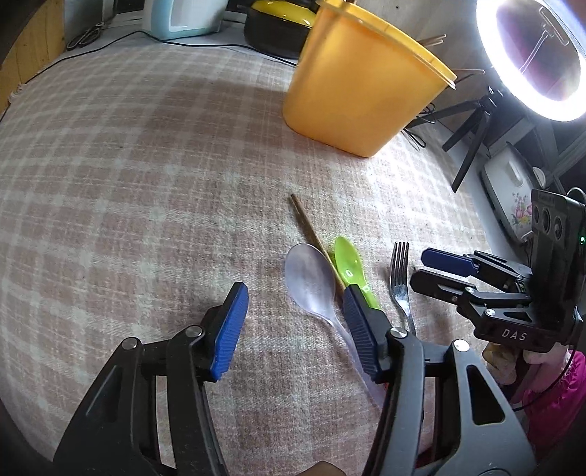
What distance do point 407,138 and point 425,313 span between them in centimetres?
28.4

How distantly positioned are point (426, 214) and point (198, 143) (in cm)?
26.4

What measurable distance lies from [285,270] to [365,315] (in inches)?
2.81

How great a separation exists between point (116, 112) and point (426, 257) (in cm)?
33.8

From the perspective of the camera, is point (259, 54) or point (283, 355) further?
point (259, 54)

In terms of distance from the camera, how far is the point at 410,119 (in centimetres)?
18.2

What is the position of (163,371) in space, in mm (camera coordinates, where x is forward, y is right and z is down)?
(60, -47, 51)

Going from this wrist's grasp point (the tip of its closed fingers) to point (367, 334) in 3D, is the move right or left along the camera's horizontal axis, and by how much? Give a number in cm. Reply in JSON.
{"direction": "right", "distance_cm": 2.9}

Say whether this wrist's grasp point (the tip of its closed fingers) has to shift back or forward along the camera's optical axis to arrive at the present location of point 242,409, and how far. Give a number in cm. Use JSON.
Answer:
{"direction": "back", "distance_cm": 3.0}

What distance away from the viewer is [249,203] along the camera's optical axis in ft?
0.530

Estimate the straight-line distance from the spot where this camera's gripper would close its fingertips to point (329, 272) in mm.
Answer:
39

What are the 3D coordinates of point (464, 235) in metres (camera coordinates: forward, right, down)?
(0.273, 0.262, 0.007)

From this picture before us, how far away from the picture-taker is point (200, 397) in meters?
0.047

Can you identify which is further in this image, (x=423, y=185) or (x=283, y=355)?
(x=423, y=185)

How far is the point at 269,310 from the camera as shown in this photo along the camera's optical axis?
0.135 meters

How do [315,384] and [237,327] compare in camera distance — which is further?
[315,384]

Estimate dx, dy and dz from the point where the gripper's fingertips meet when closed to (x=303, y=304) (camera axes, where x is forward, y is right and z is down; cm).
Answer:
(1.3, 0.7, 1.4)

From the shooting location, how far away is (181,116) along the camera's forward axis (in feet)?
0.566

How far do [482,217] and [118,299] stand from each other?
0.555 meters

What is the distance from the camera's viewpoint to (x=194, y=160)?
15.9cm

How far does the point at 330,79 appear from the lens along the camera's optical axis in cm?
15.2

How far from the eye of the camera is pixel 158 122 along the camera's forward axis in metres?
0.161

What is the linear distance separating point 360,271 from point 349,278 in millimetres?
12

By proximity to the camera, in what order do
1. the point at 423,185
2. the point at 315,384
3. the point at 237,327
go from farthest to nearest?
the point at 423,185, the point at 315,384, the point at 237,327

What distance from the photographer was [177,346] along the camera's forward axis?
0.064 m

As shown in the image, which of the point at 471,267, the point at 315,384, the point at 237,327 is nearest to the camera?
the point at 237,327

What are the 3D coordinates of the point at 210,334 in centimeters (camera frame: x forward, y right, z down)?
(7.5, -3.2, 3.9)
